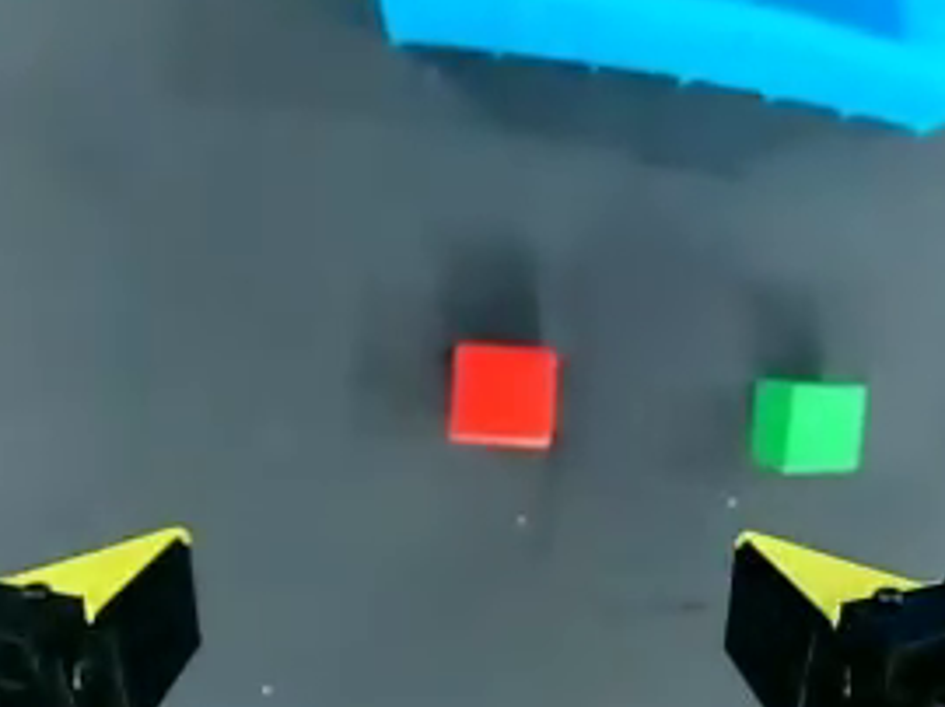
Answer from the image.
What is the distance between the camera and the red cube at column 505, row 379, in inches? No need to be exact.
Approx. 9in.

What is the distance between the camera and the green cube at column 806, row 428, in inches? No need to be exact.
Approx. 9in.

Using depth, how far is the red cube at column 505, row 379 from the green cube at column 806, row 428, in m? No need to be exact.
Approx. 0.10m.

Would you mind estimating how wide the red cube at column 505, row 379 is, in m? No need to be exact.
Approx. 0.03m.

